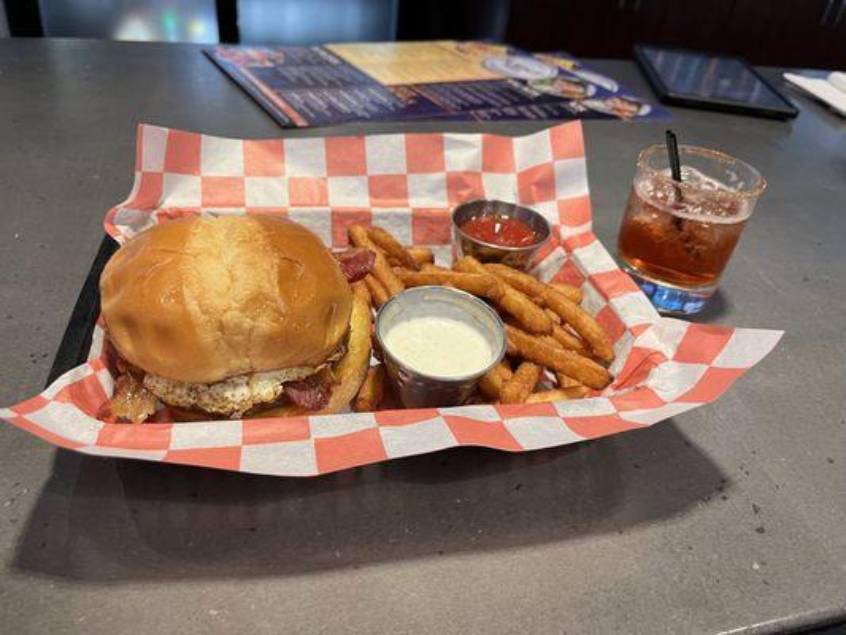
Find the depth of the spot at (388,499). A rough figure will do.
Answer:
16 inches.
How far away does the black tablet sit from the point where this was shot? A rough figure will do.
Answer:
36 inches.
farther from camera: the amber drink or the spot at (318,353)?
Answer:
The amber drink.
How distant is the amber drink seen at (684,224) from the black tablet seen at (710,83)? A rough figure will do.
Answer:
18 inches.
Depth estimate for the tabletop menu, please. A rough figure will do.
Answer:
32 inches.
